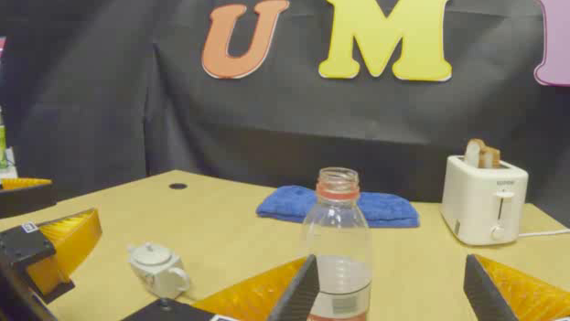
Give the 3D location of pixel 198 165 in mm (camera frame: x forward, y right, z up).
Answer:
(1033, -320, -25)

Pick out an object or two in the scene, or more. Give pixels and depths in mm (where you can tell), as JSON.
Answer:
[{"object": "white toaster", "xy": [485, 197], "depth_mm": 399}, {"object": "teapot", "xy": [158, 269]}, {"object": "bottle", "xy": [338, 266], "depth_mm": 198}]

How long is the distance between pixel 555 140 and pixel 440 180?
1.017ft

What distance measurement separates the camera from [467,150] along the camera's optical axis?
20.18 inches

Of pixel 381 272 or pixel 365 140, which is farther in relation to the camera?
pixel 365 140

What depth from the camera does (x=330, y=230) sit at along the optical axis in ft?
0.660

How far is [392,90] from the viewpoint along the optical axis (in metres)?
0.647

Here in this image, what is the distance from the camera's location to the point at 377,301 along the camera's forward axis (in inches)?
13.21

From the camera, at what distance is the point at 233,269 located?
0.439 meters

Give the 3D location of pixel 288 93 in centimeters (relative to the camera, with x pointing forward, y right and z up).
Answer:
(80.0, 0.4, 20.7)

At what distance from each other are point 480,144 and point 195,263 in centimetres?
57.8

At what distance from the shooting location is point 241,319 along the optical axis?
3.81 inches

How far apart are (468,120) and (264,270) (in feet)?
1.814

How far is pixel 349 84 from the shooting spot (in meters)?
0.705

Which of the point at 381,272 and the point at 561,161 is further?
the point at 561,161

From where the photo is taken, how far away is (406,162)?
66.0 cm

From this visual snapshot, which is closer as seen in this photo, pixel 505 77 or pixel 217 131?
pixel 505 77

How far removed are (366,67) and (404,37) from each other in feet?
0.423
